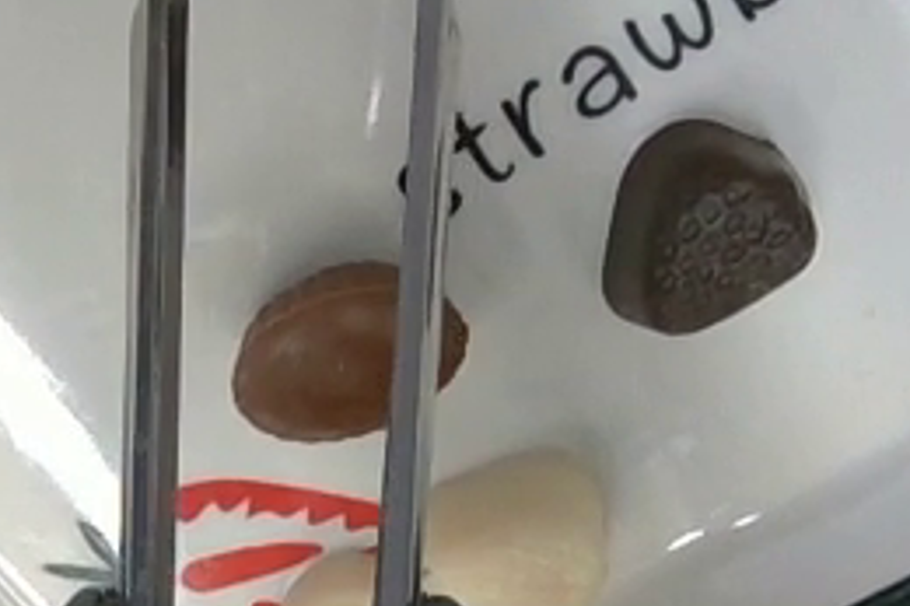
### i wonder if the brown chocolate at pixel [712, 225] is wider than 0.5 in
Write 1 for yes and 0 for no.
1

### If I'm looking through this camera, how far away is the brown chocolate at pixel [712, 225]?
About 20.1 cm

